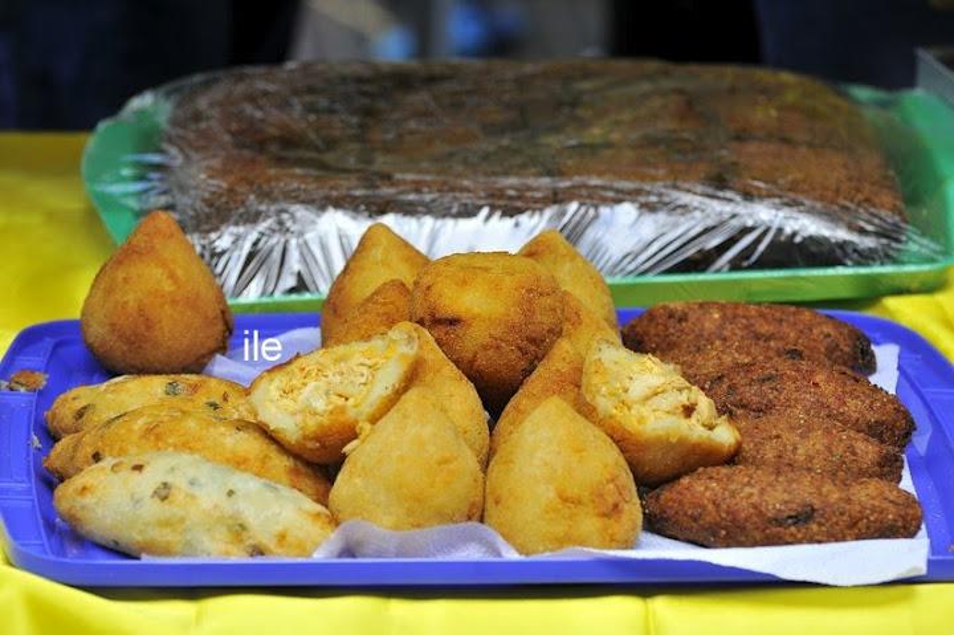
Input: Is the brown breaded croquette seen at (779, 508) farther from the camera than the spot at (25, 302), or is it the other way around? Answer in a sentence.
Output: The spot at (25, 302) is more distant.
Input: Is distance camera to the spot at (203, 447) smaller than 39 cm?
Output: no
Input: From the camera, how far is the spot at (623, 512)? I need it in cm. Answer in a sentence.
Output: I'd say 75.5 cm.
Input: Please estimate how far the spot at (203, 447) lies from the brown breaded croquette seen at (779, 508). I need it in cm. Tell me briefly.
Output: Looks like 22.2 cm.
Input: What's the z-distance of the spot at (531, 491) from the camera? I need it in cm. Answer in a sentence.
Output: The depth is 75.8 cm.
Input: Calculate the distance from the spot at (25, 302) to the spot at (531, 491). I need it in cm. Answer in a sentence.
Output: They're about 39.4 cm apart.
